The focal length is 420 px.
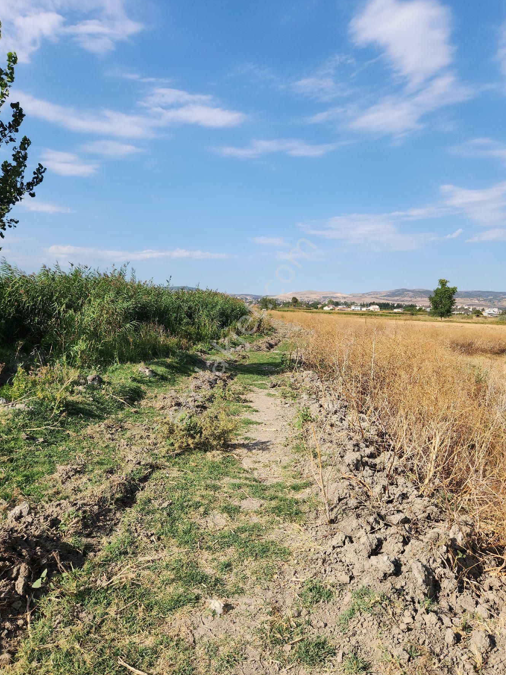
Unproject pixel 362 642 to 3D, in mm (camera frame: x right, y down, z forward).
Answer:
(670, 1873, 2560)

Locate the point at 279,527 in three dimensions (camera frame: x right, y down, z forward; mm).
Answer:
(241, 1743, 3820)

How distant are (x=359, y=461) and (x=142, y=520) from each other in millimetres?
2396

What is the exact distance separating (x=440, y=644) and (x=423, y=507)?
51.6 inches

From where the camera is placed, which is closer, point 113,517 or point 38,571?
point 38,571

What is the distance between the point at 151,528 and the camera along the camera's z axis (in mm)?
3654

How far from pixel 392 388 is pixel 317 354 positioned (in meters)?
5.15

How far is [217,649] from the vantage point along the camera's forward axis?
248 centimetres

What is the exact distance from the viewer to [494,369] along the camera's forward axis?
925 cm

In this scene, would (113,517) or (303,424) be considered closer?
(113,517)

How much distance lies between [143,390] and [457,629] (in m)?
6.15

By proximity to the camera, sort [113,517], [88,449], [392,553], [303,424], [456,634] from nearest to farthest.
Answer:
1. [456,634]
2. [392,553]
3. [113,517]
4. [88,449]
5. [303,424]

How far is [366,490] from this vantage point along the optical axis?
13.5 feet

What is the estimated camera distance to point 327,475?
4640 millimetres

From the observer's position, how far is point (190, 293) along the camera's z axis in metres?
19.1

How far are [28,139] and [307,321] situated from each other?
1903 centimetres

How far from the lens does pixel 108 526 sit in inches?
143

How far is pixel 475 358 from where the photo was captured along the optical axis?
15.7 m

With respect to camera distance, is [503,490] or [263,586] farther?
[503,490]

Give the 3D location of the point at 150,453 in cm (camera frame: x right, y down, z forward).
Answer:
(-130, 146, 524)

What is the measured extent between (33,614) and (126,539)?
874 millimetres

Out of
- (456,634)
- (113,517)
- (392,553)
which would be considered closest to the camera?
(456,634)

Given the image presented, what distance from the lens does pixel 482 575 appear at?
3182 mm
